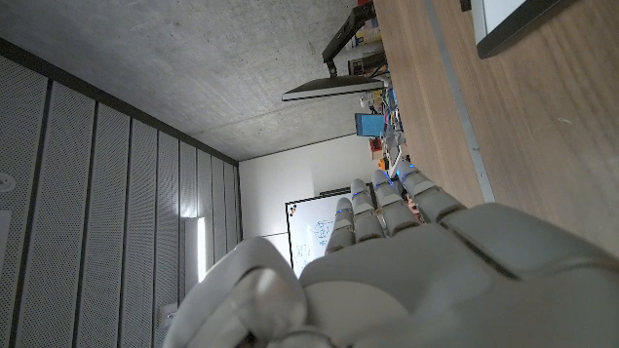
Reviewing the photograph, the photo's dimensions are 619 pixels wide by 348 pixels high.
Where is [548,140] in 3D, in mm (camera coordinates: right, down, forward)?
(162, -20, 147)

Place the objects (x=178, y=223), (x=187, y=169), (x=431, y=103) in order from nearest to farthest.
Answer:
(x=431, y=103)
(x=178, y=223)
(x=187, y=169)

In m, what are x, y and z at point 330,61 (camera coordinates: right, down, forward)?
(0.099, -0.476, 1.025)

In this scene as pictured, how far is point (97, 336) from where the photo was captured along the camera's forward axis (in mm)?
1087

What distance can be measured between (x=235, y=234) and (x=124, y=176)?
1.157m

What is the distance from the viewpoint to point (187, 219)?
1.763 meters

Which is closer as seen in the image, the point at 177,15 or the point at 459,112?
the point at 459,112

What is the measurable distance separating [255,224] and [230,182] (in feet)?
1.696

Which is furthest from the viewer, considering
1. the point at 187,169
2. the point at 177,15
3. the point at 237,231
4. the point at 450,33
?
the point at 237,231

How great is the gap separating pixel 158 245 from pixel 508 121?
1.860 metres

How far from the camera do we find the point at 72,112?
3.965 feet

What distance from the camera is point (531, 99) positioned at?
15.5cm

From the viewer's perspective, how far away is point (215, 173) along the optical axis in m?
2.225

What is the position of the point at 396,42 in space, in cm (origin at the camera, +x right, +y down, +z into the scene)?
(19.1, -26.5, 48.7)

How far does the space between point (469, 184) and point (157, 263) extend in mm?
1806

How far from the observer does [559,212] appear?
146 mm

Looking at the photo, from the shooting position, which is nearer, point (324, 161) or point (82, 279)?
point (82, 279)

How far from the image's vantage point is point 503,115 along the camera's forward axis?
0.608ft

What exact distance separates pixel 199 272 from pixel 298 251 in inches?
32.63

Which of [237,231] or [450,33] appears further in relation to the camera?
[237,231]

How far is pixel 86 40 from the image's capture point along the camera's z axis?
1.093 meters

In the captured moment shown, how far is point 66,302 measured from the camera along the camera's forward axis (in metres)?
1.013

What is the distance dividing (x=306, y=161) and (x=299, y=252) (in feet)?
3.109
